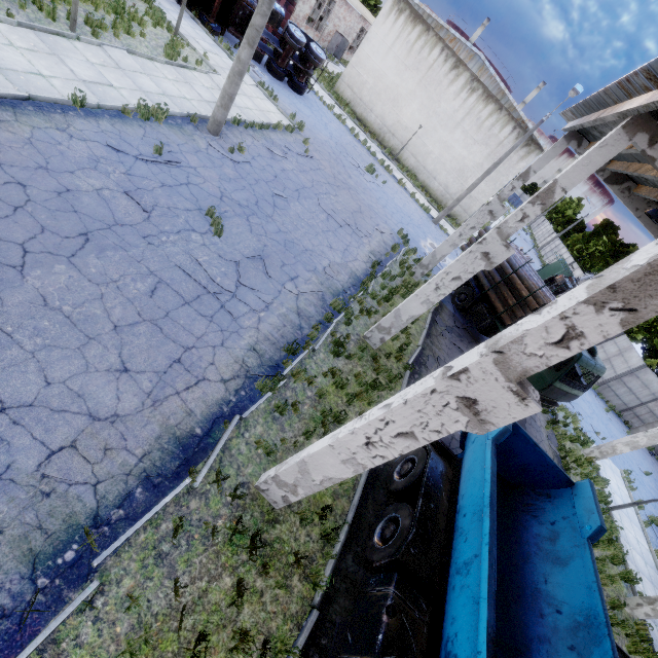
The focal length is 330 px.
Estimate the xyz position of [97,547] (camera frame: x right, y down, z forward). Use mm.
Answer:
(-3066, 2890, 4352)

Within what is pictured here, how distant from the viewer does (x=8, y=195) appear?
6277 mm

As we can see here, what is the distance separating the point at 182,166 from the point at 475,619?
12210 millimetres

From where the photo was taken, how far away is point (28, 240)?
604cm

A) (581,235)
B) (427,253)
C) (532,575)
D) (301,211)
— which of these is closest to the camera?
(532,575)

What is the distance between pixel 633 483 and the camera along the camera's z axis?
63.6 feet

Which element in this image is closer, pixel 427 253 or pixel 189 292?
pixel 189 292

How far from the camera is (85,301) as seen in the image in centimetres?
605

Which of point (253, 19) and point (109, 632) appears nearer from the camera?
point (109, 632)

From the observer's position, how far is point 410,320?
9844mm

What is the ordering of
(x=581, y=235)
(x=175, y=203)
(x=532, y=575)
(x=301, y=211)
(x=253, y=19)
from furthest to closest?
1. (x=581, y=235)
2. (x=301, y=211)
3. (x=253, y=19)
4. (x=175, y=203)
5. (x=532, y=575)

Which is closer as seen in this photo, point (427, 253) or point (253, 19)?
point (253, 19)

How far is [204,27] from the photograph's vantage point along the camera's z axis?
17.9m

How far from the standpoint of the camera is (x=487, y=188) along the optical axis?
27469 mm

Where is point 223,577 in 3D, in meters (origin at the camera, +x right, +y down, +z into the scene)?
(-1.60, 3.77, 5.00)

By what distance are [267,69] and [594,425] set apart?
101ft

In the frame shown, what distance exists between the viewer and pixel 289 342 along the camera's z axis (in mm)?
8633

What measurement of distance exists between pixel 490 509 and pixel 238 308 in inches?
257

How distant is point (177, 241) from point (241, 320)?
8.49 ft

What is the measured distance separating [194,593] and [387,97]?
33275 mm

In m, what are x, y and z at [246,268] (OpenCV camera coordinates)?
(-2.29, -1.67, 9.12)

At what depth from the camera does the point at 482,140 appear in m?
26.2

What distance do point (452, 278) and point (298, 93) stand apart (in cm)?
2047
